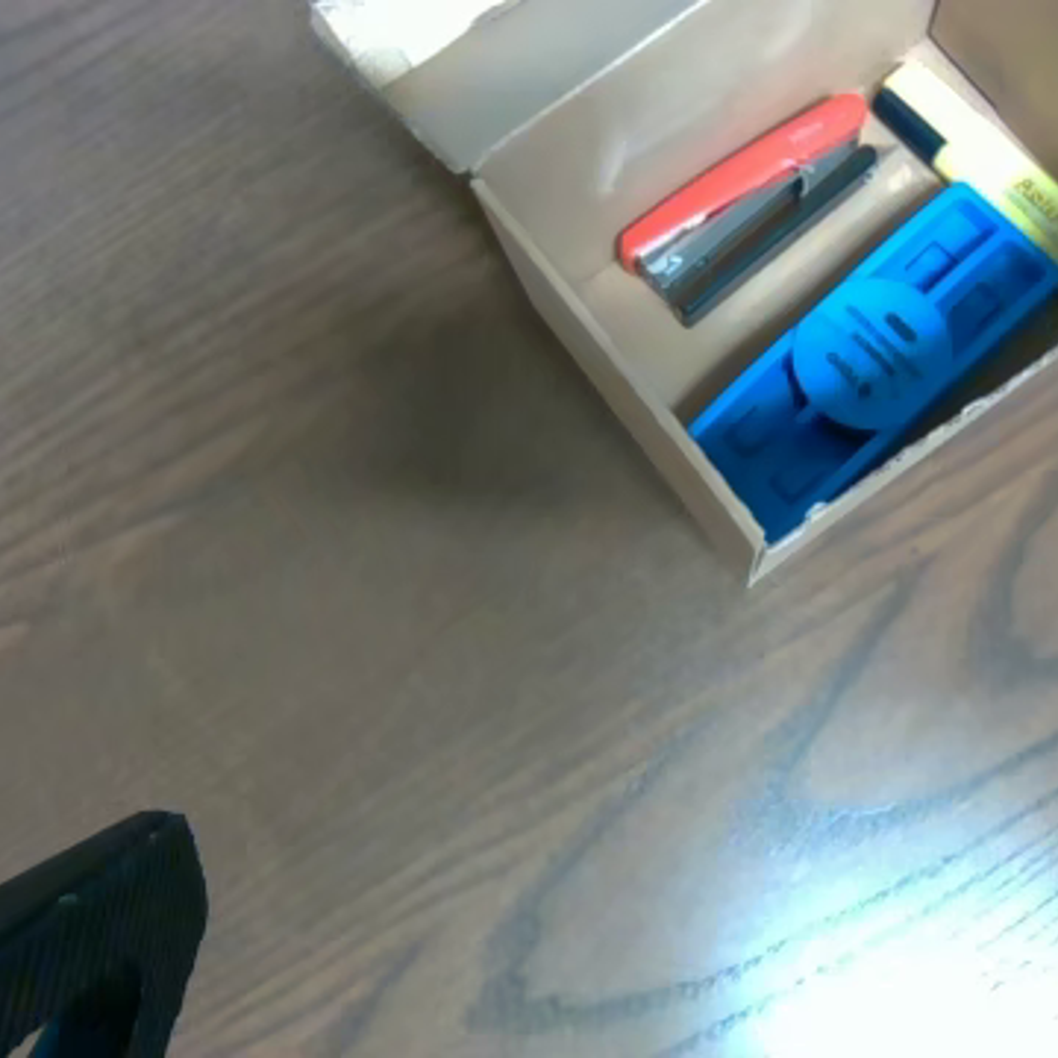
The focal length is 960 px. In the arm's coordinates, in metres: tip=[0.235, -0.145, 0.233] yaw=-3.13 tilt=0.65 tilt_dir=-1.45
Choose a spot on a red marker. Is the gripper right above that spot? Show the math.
Red marker: pixel (821, 130)
Spot straight below the gripper: (682, 758)
Error right in the image ≈ 0.052 m
Error up in the image ≈ 0.223 m
Image right, in the arm's axes = (cos(yaw), sin(yaw)) = (cos(-3.13), sin(-3.13)) = (-1.000, -0.012)
Image up, in the arm's axes = (-sin(yaw), cos(yaw)) = (0.012, -1.000)
Move = error right * image right + error up * image up = 0.052 * (-1.000, -0.012) + 0.223 * (0.012, -1.000) = (-0.049, -0.224) m
Goal = tip + move = (0.235, -0.145) + (-0.049, -0.224) = (0.186, -0.369) m
Length of the move = sqrt((-0.049)^2 + (-0.224)^2) = 0.229 m
Lined up (within 0.02 m)? 0.229 >= 0.02, so no
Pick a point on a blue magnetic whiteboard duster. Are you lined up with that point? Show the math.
Blue magnetic whiteboard duster: pixel (815, 412)
Spot straight below the gripper: (682, 758)
Error right in the image ≈ 0.045 m
Error up in the image ≈ 0.115 m
Image right, in the arm's axes = (cos(yaw), sin(yaw)) = (cos(-3.13), sin(-3.13)) = (-1.000, -0.012)
Image up, in the arm's axes = (-sin(yaw), cos(yaw)) = (0.012, -1.000)
Move = error right * image right + error up * image up = 0.045 * (-1.000, -0.012) + 0.115 * (0.012, -1.000) = (-0.044, -0.116) m
Goal = tip + move = (0.235, -0.145) + (-0.044, -0.116) = (0.191, -0.261) m
Length of the move = sqrt((-0.044)^2 + (-0.116)^2) = 0.124 m
Lined up (within 0.02 m)? 0.124 >= 0.02, so no
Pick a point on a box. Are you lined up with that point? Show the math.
Box: pixel (574, 101)
Spot straight below the gripper: (682, 758)
Error right in the image ≈ -0.027 m
Error up in the image ≈ 0.181 m
Image right, in the arm's axes = (cos(yaw), sin(yaw)) = (cos(-3.13), sin(-3.13)) = (-1.000, -0.012)
Image up, in the arm's axes = (-sin(yaw), cos(yaw)) = (0.012, -1.000)
Move = error right * image right + error up * image up = -0.027 * (-1.000, -0.012) + 0.181 * (0.012, -1.000) = (0.029, -0.181) m
Goal = tip + move = (0.235, -0.145) + (0.029, -0.181) = (0.264, -0.326) m
Length of the move = sqrt(0.029^2 + (-0.181)^2) = 0.183 m
Lined up (within 0.02 m)? 0.183 >= 0.02, so no
